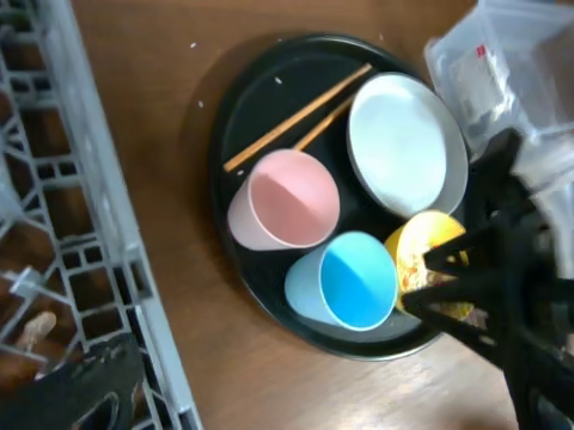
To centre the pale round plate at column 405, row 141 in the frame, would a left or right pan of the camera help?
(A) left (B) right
(B) right
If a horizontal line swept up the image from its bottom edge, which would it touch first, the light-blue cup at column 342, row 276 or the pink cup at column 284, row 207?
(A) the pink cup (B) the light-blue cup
(B) the light-blue cup
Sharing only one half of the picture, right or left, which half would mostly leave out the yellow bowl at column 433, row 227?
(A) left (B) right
(A) left
